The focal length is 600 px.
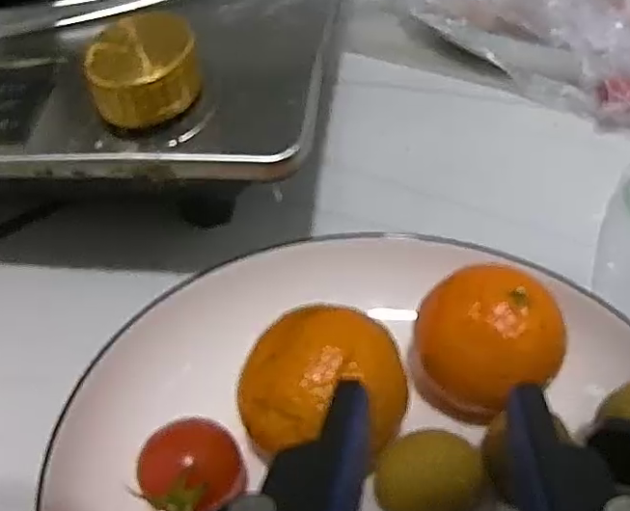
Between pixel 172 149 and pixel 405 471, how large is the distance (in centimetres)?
11.8

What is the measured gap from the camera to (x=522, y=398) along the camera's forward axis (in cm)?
10.8

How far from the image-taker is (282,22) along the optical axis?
23.2 cm

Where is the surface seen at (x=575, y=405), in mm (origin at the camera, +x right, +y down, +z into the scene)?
(77, 46, 162)

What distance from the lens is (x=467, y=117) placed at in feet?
1.103

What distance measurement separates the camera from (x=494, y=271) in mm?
162

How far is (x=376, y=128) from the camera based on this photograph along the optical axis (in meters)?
0.323

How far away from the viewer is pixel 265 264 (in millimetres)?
187

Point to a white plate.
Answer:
[89,403]

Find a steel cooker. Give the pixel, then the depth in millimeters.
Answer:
[52, 115], 196 millimeters

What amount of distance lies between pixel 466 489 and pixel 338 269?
0.274 feet

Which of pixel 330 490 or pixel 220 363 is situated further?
pixel 220 363

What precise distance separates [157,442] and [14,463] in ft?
0.223

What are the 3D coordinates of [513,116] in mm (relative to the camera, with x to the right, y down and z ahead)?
(119, -86, 340)

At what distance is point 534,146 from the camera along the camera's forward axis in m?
0.309

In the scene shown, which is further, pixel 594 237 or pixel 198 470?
pixel 594 237

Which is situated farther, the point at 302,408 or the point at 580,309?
the point at 580,309

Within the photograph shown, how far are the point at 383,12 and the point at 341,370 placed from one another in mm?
431

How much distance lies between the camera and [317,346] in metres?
0.137
